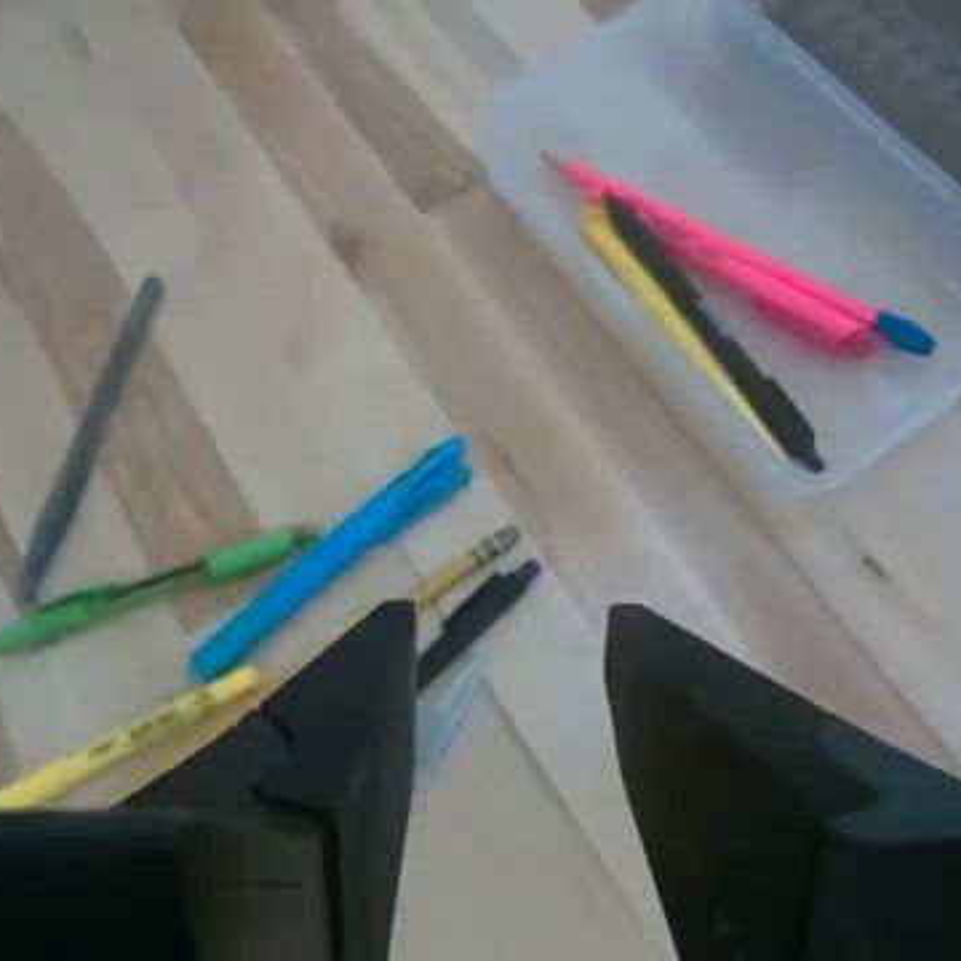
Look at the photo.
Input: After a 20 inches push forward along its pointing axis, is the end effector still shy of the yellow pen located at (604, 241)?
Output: no
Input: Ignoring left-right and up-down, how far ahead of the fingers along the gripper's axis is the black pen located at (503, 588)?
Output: 7.8 inches
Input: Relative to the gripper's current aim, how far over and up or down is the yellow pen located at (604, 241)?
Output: right 2.5 inches; up 0.9 inches
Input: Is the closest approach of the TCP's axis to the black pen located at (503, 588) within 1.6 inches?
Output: no
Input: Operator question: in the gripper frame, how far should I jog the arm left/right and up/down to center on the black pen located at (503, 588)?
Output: right 0.7 inches; down 3.8 inches
